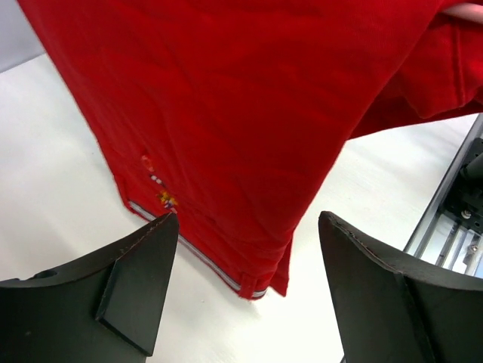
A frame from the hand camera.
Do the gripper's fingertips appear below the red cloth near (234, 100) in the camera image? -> Yes.
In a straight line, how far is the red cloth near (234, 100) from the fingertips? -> Around 5.9 cm, I'd say.
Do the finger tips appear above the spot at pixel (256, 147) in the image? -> No.
